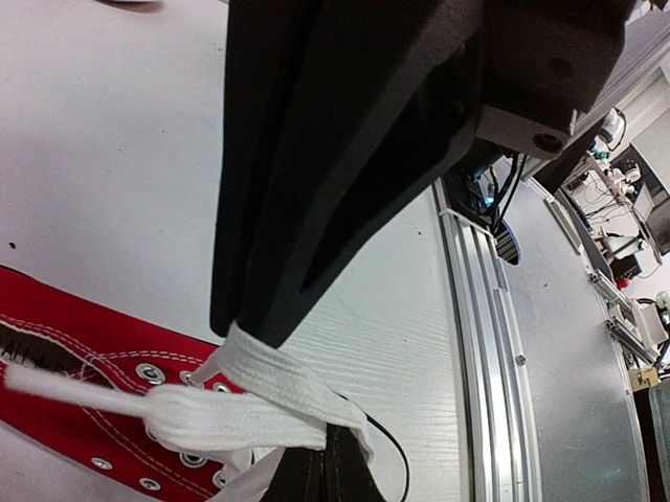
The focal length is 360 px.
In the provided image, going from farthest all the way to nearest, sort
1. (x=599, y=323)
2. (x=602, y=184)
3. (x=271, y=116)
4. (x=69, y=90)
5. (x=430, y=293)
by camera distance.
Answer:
1. (x=602, y=184)
2. (x=599, y=323)
3. (x=430, y=293)
4. (x=69, y=90)
5. (x=271, y=116)

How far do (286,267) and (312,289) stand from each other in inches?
0.66

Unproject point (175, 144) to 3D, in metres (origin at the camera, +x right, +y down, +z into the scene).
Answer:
(-0.114, -0.075, 0.247)

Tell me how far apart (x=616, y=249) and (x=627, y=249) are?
124mm

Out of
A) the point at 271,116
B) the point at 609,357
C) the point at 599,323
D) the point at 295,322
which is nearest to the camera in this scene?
the point at 271,116

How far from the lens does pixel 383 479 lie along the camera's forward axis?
0.189m

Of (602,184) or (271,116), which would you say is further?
(602,184)

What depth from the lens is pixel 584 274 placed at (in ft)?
2.020

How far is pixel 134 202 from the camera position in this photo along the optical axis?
204 mm

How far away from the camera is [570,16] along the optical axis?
0.044 metres

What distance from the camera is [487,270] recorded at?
1.231ft

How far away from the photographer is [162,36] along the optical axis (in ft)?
1.035

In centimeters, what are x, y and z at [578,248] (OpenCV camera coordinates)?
(56.5, 0.9, 66.3)

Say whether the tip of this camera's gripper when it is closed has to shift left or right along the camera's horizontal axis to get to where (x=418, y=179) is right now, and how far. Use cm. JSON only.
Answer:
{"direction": "right", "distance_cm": 2.2}

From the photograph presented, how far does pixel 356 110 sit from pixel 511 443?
0.315 m

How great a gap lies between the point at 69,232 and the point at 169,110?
0.141 m

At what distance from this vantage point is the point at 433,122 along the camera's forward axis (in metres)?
0.080

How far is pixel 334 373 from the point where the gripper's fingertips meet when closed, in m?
0.126

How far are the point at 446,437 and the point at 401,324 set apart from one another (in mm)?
97

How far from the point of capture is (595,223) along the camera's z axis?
2.554 metres

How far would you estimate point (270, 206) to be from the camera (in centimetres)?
5.6

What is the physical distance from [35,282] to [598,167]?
3.148m

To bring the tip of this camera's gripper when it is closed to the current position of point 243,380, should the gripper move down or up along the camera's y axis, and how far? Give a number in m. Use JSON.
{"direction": "up", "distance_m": 0.026}

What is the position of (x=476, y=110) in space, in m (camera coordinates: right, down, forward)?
(0.036, -0.032, 0.076)

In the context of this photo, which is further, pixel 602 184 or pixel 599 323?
pixel 602 184

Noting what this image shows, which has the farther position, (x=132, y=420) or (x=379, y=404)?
(x=379, y=404)

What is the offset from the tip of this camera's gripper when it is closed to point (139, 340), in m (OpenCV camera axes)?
(-0.072, -0.015, 0.027)
